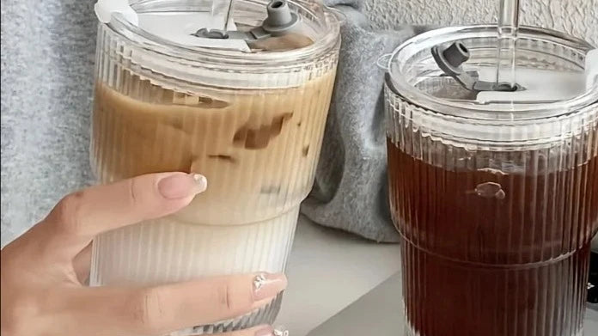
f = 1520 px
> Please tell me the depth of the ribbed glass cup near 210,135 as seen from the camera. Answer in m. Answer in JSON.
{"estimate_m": 0.531}
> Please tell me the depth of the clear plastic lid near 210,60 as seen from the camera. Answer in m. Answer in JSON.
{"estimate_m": 0.522}
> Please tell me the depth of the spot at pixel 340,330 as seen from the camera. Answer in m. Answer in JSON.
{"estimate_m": 0.609}
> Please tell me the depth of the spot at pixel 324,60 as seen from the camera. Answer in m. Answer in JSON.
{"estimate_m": 0.548}
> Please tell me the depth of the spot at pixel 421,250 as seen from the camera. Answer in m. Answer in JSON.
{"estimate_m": 0.567}
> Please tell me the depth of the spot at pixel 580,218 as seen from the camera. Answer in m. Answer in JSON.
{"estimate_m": 0.555}
